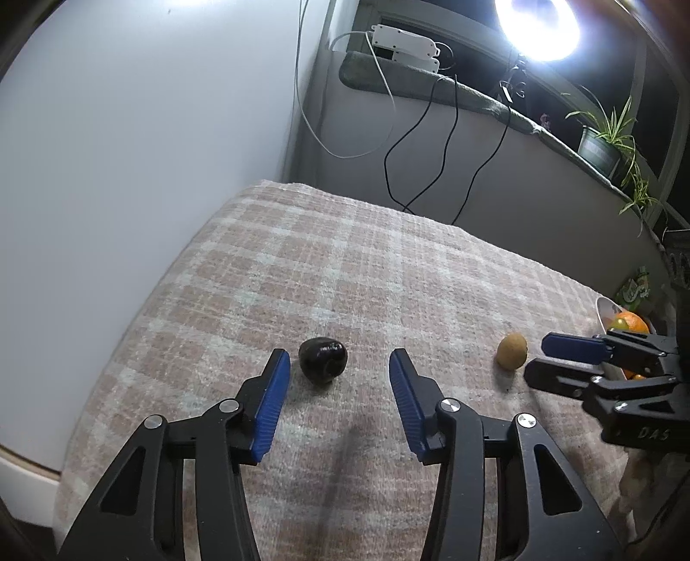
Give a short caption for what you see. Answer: Shiny black object between gripper fingers
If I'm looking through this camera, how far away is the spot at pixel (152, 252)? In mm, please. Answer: 161 millimetres
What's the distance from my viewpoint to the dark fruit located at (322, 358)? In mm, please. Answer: 128 millimetres
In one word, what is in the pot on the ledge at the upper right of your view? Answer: Plant
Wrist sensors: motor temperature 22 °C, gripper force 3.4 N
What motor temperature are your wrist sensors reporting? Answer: The motor temperature is 22 °C.
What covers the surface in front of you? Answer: A checked beige and white cloth
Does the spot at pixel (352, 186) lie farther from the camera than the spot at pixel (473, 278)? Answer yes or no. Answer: Yes
